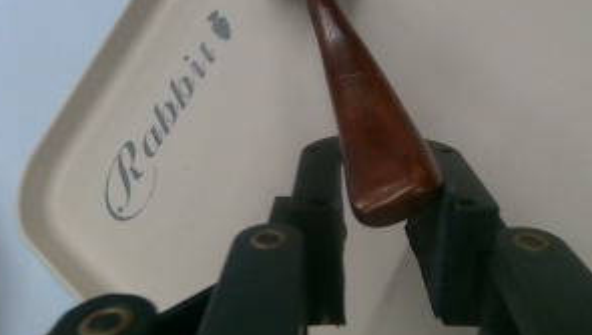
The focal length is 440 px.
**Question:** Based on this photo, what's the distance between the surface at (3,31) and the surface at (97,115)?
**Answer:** 13.3 cm

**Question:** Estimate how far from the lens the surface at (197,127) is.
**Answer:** 19.1 cm

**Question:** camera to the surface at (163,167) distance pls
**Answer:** 19.3 cm

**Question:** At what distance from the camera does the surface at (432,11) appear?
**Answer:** 15.6 cm

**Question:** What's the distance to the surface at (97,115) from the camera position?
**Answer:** 22.3 cm

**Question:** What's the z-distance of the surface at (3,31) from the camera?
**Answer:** 30.2 cm

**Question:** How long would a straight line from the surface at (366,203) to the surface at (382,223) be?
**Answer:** 0.6 cm

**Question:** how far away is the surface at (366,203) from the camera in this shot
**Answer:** 8.7 cm

